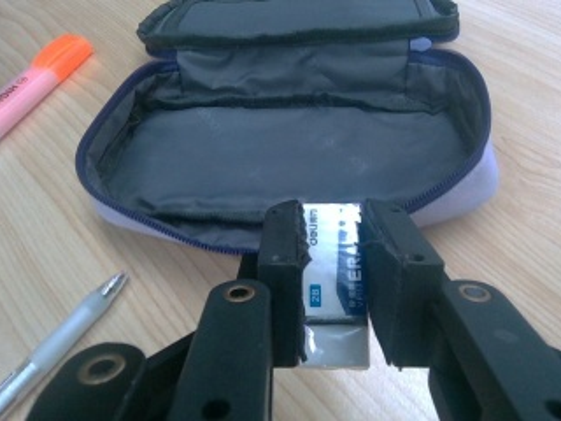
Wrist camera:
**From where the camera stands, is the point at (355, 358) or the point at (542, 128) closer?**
The point at (355, 358).

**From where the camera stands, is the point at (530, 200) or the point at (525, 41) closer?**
The point at (530, 200).

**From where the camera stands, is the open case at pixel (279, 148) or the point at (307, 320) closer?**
The point at (307, 320).

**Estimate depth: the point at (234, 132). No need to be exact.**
237 millimeters.

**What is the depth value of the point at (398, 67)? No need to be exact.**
237 millimeters.

